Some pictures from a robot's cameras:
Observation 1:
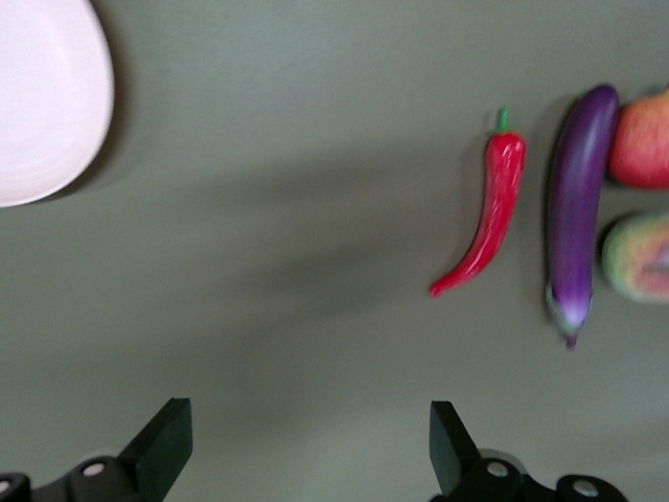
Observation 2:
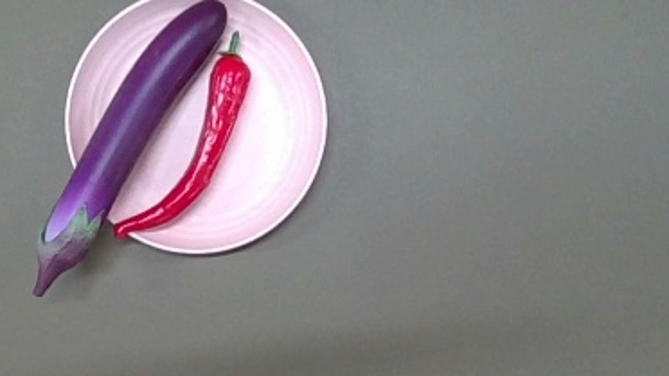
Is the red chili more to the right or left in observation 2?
left

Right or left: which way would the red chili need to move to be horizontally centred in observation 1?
left

